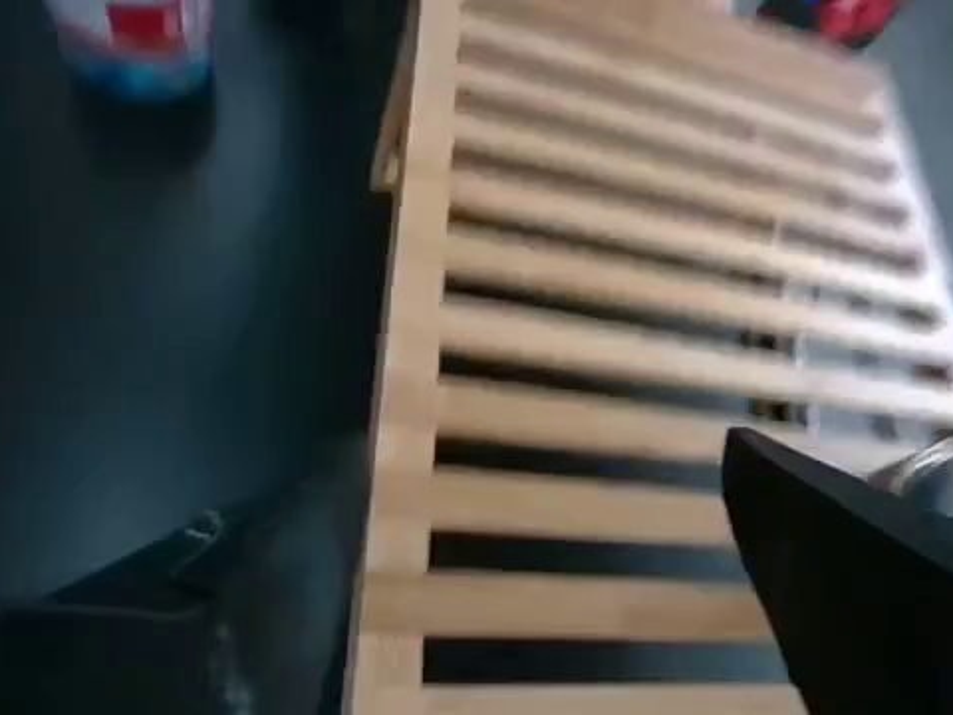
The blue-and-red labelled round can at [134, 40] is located 36 centimetres from the end effector's fingertips.
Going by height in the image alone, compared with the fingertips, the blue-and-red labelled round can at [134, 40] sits higher.
